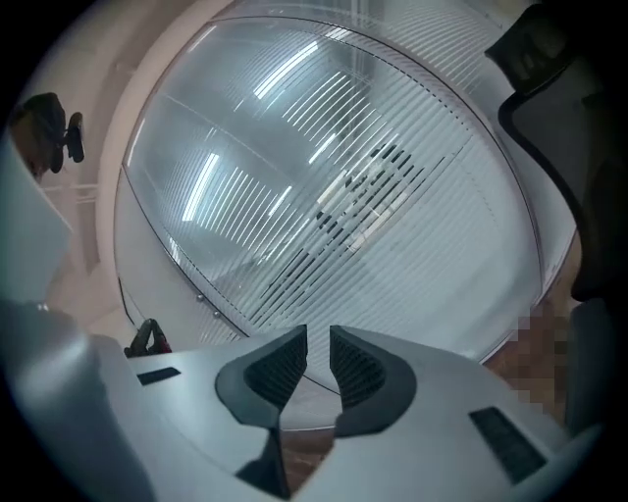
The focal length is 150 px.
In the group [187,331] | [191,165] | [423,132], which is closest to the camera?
[423,132]

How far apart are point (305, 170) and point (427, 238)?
36.4cm

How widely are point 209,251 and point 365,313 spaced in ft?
1.854

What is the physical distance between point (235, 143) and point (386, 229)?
19.46 inches

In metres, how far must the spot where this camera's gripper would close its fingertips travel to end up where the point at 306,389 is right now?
0.737

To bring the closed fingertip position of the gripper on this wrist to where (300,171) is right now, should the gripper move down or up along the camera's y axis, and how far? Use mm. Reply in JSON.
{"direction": "up", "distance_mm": 263}

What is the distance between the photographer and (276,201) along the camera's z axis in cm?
38.1

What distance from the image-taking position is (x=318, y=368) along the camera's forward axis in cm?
49.0

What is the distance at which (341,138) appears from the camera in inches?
12.16

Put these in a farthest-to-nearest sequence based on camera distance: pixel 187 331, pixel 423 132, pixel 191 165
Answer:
1. pixel 187 331
2. pixel 191 165
3. pixel 423 132

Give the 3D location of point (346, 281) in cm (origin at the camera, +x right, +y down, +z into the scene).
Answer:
(8.8, 8.2, 39.9)

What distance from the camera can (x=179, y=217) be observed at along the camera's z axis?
1.455ft

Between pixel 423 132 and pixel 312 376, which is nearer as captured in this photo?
pixel 423 132

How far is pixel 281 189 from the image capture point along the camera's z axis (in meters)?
0.371

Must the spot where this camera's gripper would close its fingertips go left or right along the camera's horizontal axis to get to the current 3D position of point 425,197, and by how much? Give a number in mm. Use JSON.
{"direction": "right", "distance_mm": 287}

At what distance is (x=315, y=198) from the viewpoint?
1.193ft

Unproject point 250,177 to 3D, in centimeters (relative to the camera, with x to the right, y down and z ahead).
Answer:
(-18.2, -21.1, 37.2)

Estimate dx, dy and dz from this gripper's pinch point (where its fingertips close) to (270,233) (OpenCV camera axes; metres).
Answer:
(-0.120, -0.105, 0.300)

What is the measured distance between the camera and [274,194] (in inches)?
14.83

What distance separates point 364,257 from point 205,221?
0.520 m

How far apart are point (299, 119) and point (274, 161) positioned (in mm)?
135

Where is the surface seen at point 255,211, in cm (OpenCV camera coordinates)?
(-17.0, -11.7, 39.6)

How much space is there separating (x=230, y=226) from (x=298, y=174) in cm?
26.4

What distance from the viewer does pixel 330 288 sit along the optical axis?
1.341ft

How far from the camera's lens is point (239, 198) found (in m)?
0.393
